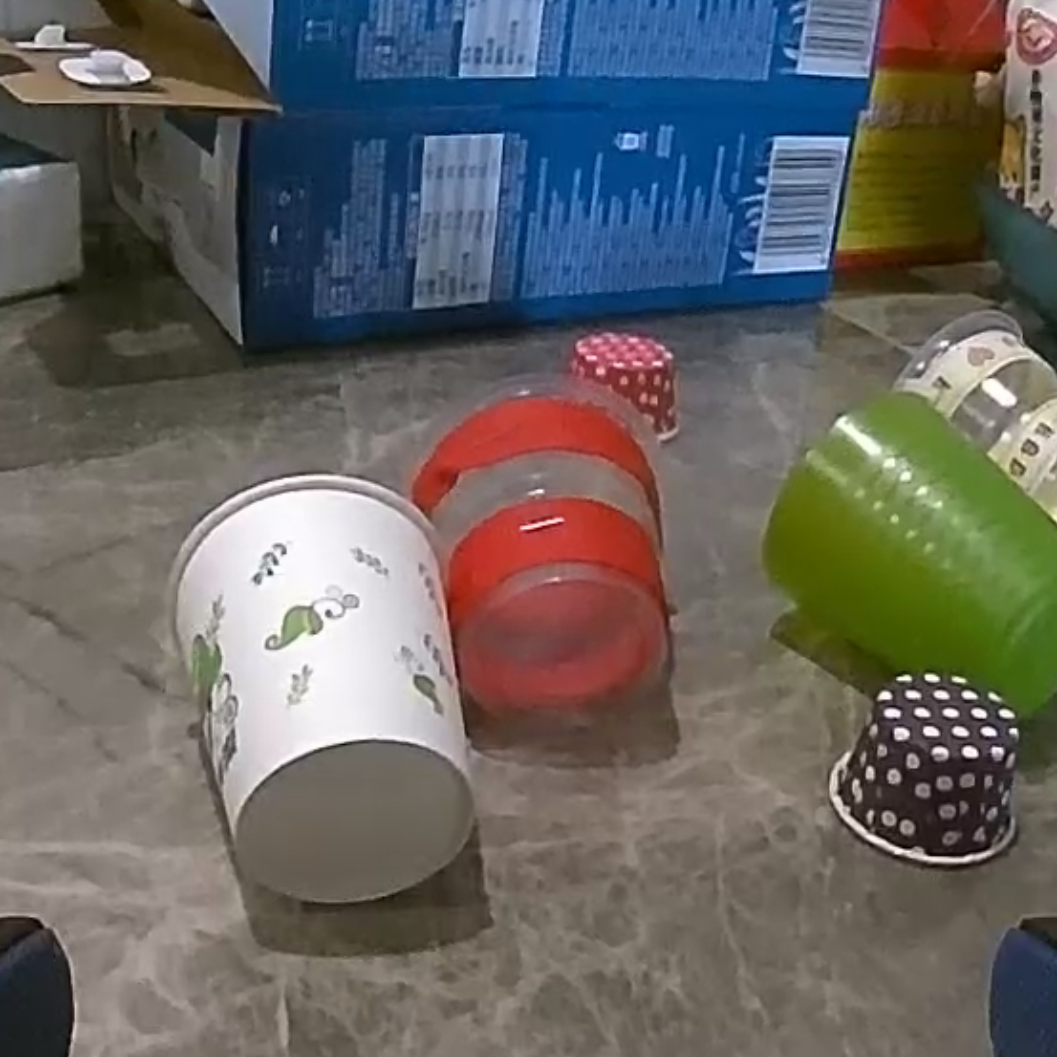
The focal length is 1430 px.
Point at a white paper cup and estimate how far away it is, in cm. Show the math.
Position in the image: (310, 589)
Opposite edges: (285, 478), (355, 901)
Size in pixels = √((355 - 285)² + (901 - 478)²) = 429 px
True size ≈ 9.8 cm
Distance = focal length × true size / size in pixels = 1430 × 9.8 / 429 = 32.7 cm
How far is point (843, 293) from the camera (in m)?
0.71
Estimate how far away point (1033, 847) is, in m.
0.34
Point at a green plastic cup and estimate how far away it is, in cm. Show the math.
Position in the image: (893, 538)
Opposite edges: (807, 451), (1056, 689)
Size in pixels = √((1056 - 807)² + (689 - 451)²) = 344 px
True size ≈ 9.5 cm
Distance = focal length × true size / size in pixels = 1430 × 9.5 / 344 = 39.5 cm
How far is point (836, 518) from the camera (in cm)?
38.5
